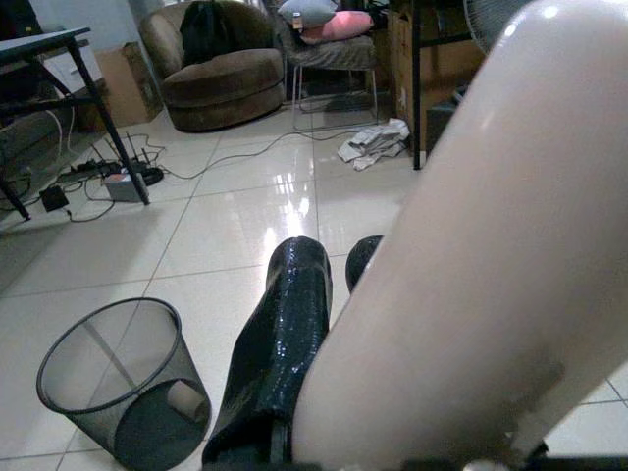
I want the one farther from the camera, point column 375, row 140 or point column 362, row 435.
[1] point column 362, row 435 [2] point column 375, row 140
[2]
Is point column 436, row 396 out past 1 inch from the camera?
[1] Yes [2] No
[1]
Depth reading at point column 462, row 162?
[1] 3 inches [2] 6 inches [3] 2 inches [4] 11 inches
[3]
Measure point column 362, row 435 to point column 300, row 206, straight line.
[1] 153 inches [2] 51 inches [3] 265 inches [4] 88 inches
[2]
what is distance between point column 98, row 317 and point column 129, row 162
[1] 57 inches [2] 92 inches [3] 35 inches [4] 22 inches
[3]
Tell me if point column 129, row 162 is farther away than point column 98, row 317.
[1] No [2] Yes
[2]
